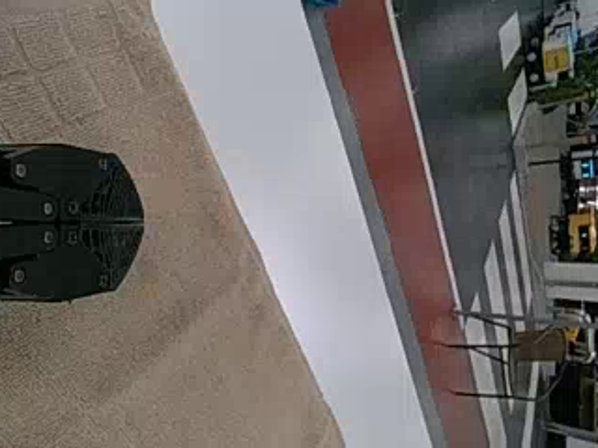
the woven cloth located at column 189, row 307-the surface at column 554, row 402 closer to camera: woven cloth located at column 189, row 307
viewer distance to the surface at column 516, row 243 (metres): 5.73
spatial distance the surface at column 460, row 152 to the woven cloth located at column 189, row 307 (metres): 3.95
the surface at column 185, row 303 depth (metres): 0.27
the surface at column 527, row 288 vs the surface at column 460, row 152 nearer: surface at column 460, row 152
